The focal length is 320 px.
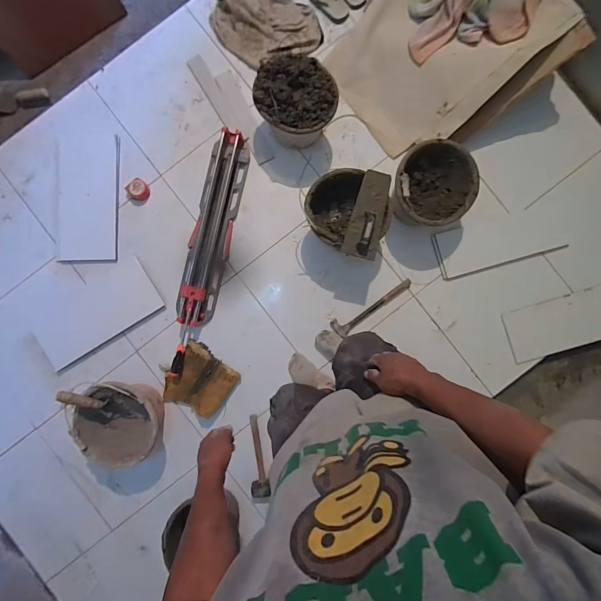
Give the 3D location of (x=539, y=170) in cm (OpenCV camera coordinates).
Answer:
(99.2, -53.9, 138.1)

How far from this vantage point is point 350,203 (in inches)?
47.48

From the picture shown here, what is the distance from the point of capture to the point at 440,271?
1.304 m

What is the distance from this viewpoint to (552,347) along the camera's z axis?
1330 mm

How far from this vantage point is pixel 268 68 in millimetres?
1086

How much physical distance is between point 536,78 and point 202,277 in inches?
55.00

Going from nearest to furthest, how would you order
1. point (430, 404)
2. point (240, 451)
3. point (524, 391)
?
point (430, 404) → point (240, 451) → point (524, 391)

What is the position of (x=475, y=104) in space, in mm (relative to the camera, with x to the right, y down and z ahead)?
(633, -713, 1200)

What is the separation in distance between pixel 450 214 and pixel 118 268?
1.606 meters

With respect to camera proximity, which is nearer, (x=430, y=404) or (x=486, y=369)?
(x=430, y=404)

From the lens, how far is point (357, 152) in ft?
4.311

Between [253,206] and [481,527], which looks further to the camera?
[253,206]

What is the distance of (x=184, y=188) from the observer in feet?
4.206

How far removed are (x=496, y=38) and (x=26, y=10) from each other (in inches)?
75.07

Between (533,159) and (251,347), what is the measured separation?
140.7 centimetres

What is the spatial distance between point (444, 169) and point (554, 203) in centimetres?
56.7

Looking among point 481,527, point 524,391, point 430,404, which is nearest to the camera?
point 481,527

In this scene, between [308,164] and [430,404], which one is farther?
[308,164]

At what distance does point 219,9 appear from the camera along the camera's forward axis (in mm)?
1278

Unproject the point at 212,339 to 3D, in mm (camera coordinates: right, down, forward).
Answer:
(-361, 161, 1281)

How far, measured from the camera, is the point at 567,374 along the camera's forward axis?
4.480 ft

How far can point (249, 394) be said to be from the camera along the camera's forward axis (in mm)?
1270

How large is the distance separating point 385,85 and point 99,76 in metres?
1.198
